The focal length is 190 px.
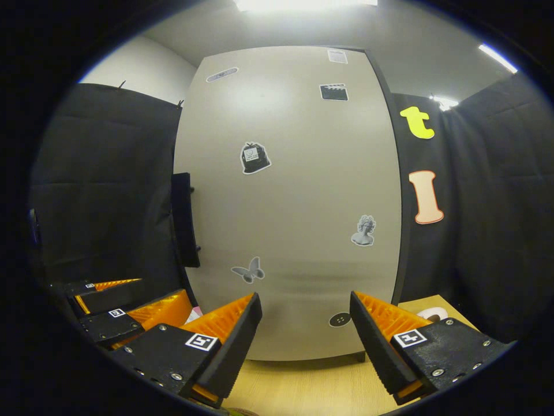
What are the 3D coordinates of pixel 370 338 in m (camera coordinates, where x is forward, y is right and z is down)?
(0.074, 0.053, 0.090)

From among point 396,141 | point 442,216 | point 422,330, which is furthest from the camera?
point 442,216

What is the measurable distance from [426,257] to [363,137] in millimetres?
749

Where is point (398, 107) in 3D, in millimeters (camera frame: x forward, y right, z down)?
(746, 677, -683)

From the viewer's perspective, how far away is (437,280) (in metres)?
0.555

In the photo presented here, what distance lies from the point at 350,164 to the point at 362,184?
0.035 metres

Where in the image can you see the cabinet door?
[290,202]

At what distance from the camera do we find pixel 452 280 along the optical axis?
519 millimetres

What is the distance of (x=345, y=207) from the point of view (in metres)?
0.236

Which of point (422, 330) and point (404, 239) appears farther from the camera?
point (404, 239)

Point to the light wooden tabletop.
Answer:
(307, 387)

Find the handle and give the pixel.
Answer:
[184,219]

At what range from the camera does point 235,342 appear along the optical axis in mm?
76

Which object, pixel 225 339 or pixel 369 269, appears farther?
pixel 369 269

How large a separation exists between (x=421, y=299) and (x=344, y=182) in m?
0.762

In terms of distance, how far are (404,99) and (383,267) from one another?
1.169 meters

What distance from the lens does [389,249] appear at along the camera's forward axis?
0.230 meters

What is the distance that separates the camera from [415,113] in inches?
27.69

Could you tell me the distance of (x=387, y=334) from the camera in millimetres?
64

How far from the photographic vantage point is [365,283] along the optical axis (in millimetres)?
236
